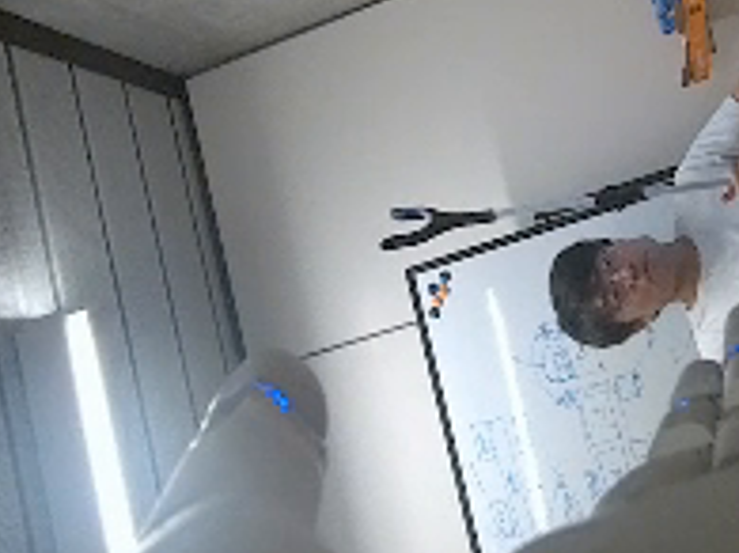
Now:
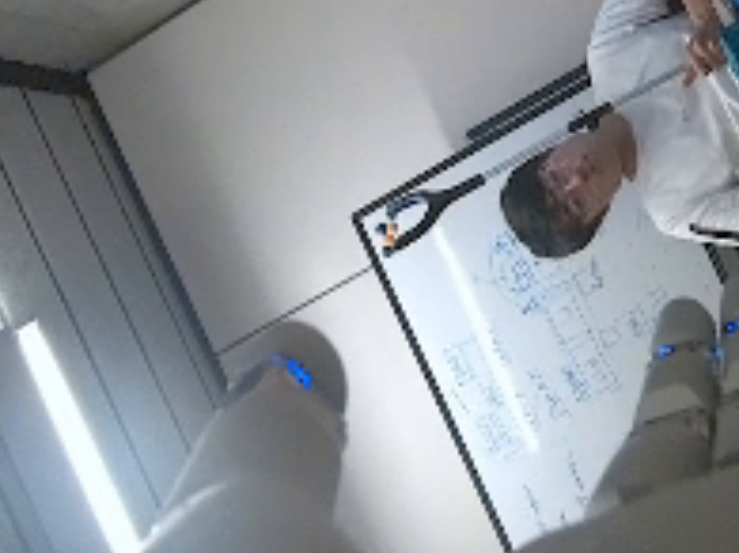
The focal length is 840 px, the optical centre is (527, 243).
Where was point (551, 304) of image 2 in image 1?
[586, 402]
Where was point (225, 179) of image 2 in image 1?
[294, 206]
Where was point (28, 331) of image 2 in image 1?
[77, 318]
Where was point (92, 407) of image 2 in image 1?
[122, 407]
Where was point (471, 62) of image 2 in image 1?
[551, 145]
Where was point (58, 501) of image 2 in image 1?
[69, 493]
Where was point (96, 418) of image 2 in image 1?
[123, 415]
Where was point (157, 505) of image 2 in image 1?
[163, 515]
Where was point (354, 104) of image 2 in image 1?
[430, 160]
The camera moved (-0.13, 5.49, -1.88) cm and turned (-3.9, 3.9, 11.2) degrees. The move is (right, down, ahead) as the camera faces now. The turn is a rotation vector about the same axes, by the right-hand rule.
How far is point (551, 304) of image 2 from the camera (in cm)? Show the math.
Same point in image 1: (586, 402)
Lens distortion: small, but non-square pixels can throw off triangulation
Depth by eye ≈ 203.3 cm
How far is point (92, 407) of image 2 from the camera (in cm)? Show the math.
Same point in image 1: (122, 407)
Lens distortion: small, but non-square pixels can throw off triangulation
Depth by eye ≈ 192.9 cm
